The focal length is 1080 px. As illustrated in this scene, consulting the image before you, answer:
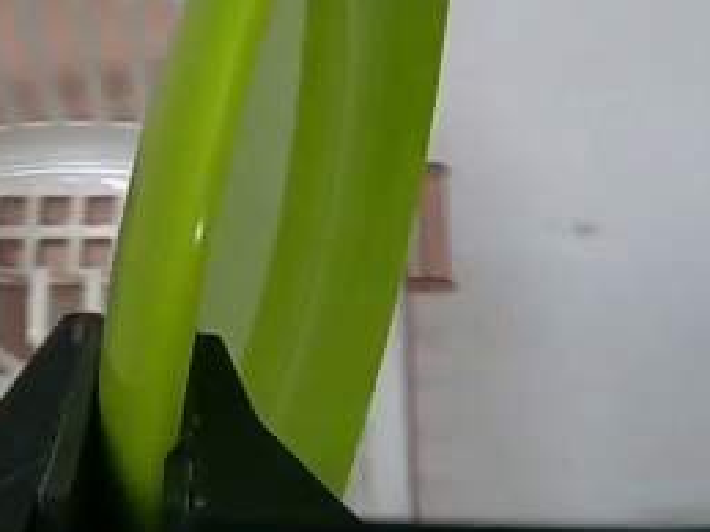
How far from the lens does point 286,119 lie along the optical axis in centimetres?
19.2

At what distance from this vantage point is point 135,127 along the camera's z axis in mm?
498

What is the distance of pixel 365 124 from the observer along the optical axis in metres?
0.217

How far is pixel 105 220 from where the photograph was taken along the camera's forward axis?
1.666 ft

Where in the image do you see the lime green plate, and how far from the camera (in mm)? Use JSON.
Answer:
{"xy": [300, 80], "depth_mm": 194}

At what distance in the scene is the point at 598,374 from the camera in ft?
1.691

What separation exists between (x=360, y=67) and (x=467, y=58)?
0.366 m

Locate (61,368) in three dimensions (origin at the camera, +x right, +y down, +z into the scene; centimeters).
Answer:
(-3.3, 1.2, 11.9)

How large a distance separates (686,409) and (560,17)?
8.19 inches

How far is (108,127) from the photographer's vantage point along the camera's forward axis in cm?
49.7

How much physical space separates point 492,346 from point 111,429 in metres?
0.423

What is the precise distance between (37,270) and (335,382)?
0.310 metres

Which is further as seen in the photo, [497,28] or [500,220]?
[497,28]

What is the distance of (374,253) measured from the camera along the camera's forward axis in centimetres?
22.7

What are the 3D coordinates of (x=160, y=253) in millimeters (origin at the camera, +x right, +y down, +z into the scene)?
(-18, -1, 101)

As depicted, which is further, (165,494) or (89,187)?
(89,187)

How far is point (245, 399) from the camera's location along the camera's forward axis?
111 millimetres

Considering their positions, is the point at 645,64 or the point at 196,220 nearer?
the point at 196,220
